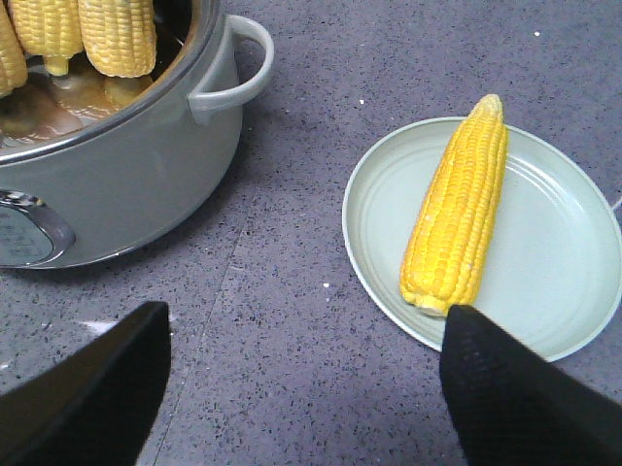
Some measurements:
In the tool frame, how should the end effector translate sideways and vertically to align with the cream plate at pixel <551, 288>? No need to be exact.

0.17 meters to the right; 0.10 meters down.

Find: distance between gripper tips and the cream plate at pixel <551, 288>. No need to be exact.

About 0.28 meters.

